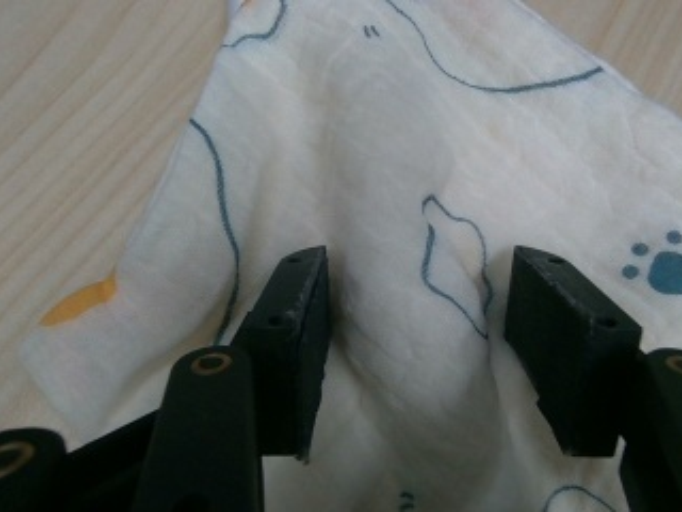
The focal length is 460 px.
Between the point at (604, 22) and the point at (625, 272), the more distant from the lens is the point at (604, 22).
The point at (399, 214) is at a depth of 9.6 cm.
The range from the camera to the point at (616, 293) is 9.2 cm.
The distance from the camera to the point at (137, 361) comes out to 9.7 cm.
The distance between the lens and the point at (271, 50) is 11.2 cm.
